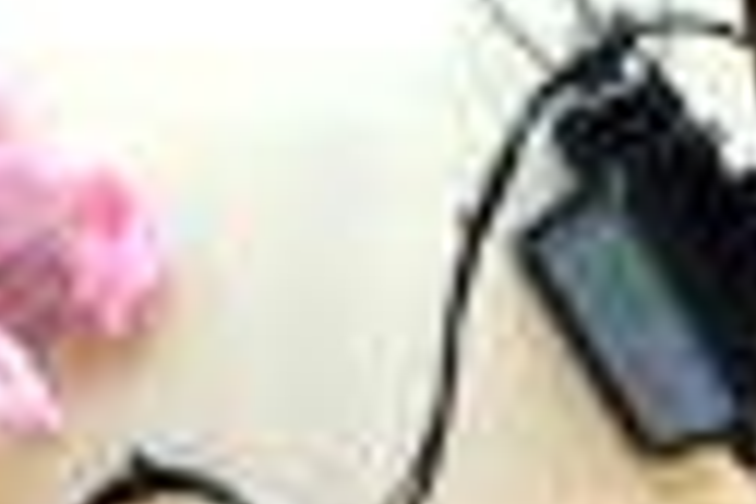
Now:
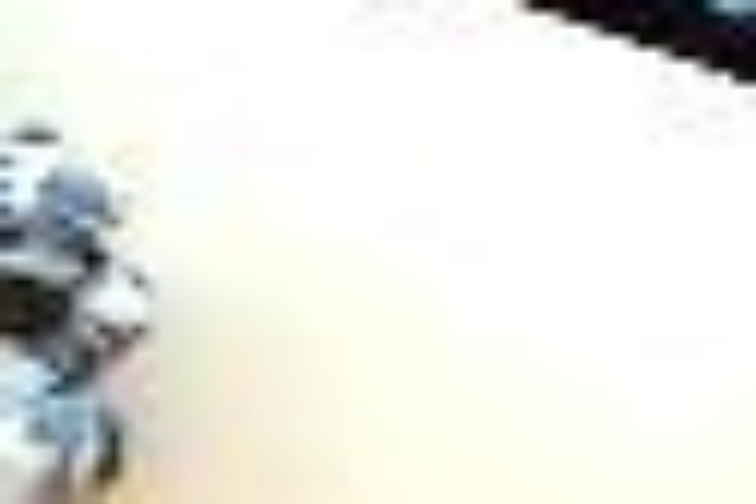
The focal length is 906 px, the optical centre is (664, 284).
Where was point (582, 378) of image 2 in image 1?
out of view
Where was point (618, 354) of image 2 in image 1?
out of view
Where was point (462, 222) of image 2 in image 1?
out of view
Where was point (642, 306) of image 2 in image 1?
out of view
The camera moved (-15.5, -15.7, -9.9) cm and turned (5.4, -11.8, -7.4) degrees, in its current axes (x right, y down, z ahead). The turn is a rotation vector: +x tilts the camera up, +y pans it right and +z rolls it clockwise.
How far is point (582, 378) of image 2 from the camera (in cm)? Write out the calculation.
In image 1: out of view, so can't triangulate
Estimated depth ≈ 47.0 cm
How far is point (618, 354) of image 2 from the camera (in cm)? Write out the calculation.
In image 1: out of view, so can't triangulate
Estimated depth ≈ 48.3 cm
